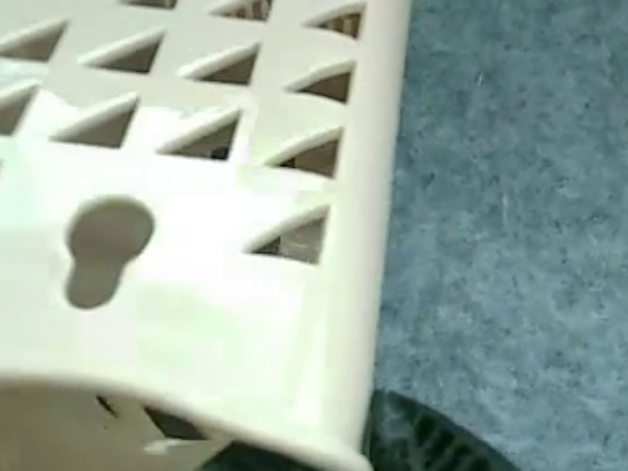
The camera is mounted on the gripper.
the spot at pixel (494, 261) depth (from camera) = 0.220 m
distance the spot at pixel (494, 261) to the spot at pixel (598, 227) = 0.032 m
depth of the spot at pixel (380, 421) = 0.118 m
